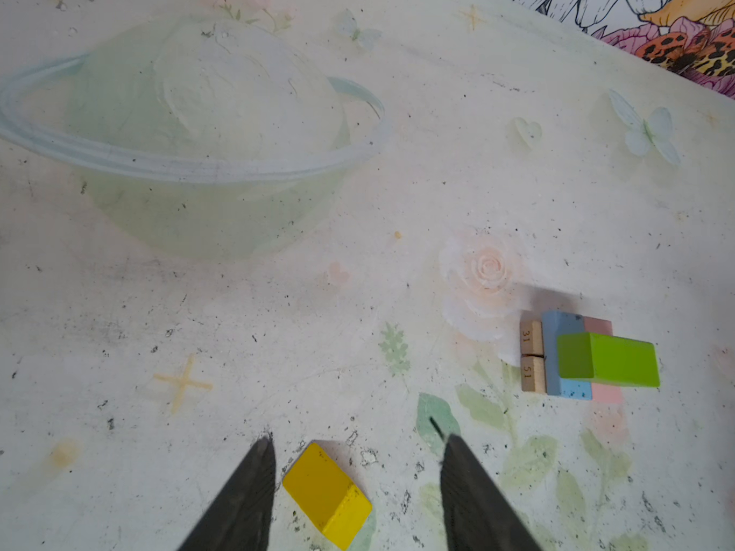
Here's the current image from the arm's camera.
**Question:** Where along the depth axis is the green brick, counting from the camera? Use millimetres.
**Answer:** 244 millimetres

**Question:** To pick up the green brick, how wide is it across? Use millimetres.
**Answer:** 31 millimetres

